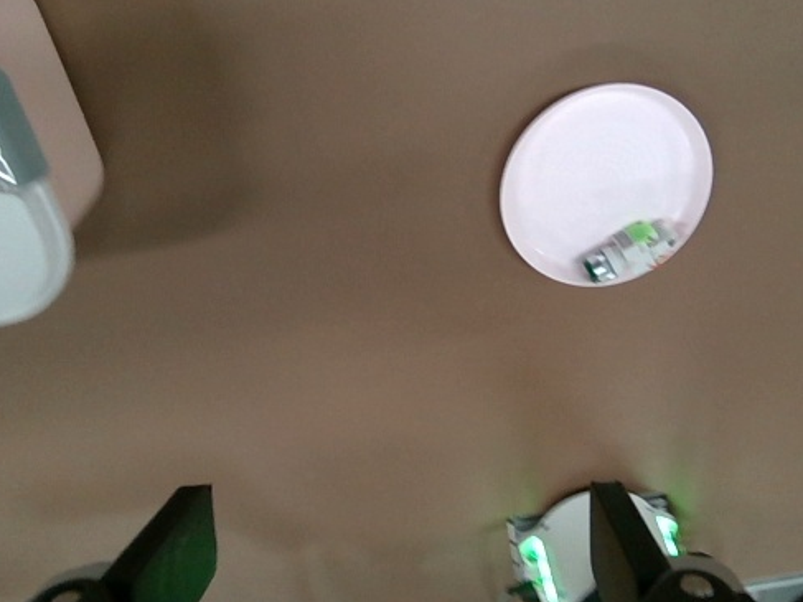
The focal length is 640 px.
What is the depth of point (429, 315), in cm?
61.4
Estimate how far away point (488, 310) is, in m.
0.617
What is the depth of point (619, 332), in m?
0.642
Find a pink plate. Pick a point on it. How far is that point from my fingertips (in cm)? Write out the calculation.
Where the fingertips would meet: pixel (401, 495), depth ≈ 16.4 cm
Pink plate: pixel (607, 183), depth ≈ 56.1 cm
Forward = object depth − fingertip depth = 56.1 − 16.4 = 39.7 cm
Right of the fingertips ≈ 15.5 cm
Down from the fingertips ≈ -12.9 cm
Total distance = √(forward² + right² + down²) = √(39.7² + 15.5² + (-12.9)²) = 44.5 cm
